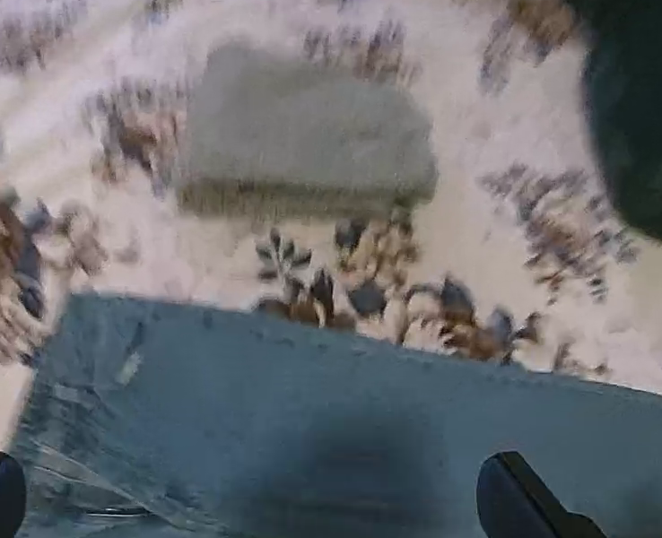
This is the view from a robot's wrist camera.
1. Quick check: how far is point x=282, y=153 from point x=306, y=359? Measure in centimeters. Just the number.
19.1
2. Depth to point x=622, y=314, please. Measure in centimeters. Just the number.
56.8
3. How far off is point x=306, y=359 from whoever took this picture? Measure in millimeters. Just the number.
497
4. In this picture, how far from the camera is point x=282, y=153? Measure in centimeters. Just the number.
50.4
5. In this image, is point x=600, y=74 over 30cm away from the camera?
yes
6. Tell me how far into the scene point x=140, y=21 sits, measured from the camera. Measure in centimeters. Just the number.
71.4
